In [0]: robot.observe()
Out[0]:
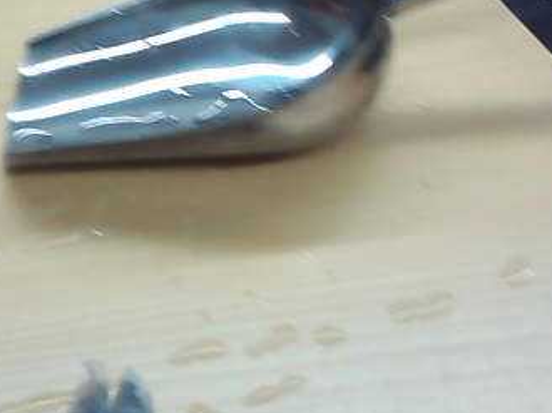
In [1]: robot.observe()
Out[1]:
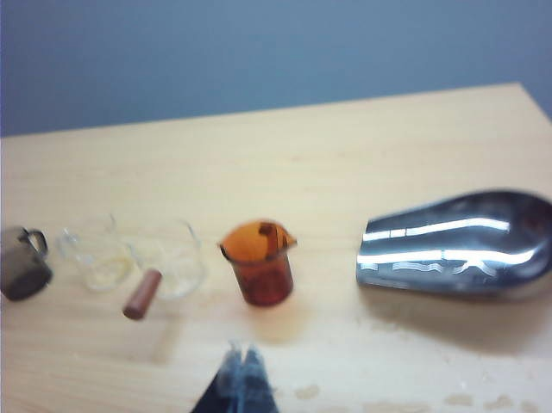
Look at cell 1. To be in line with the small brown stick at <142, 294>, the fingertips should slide 11.3 centimeters left.
